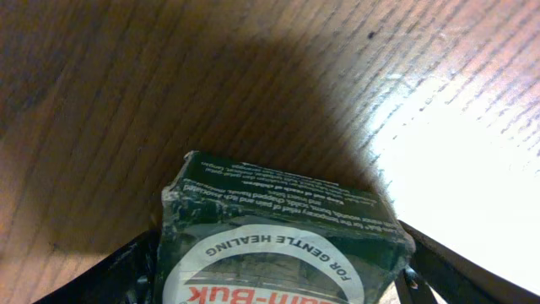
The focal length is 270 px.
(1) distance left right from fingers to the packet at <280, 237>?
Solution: Right: 0.4 centimetres.
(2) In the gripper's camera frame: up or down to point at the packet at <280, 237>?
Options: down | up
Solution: up
